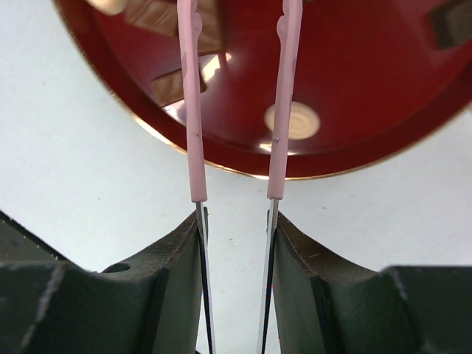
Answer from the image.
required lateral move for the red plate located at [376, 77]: right
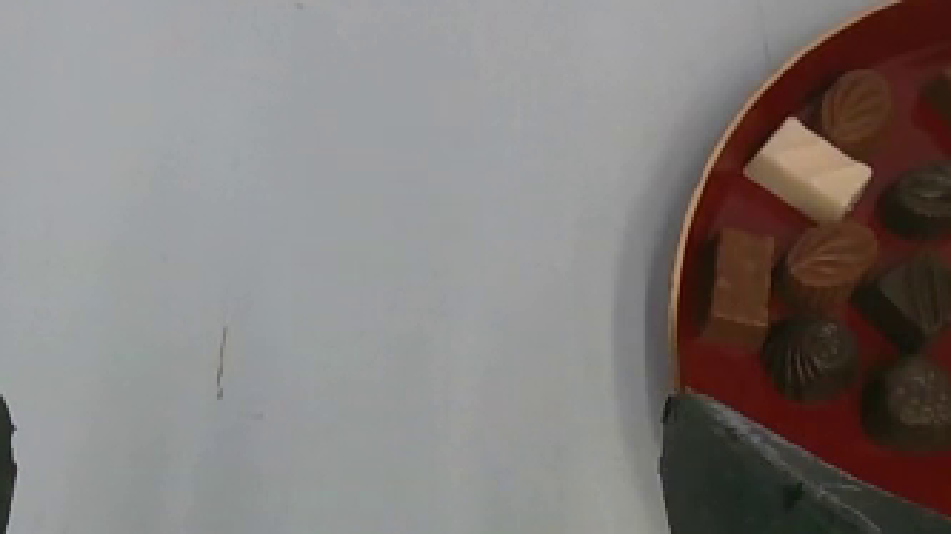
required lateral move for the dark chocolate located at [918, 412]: right
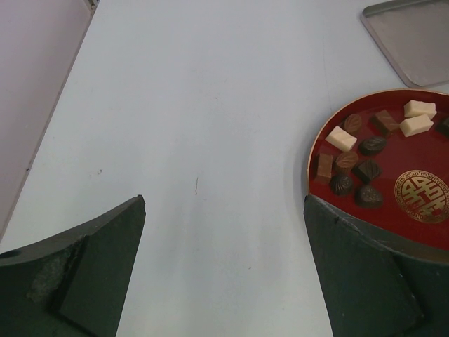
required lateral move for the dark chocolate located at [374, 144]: right
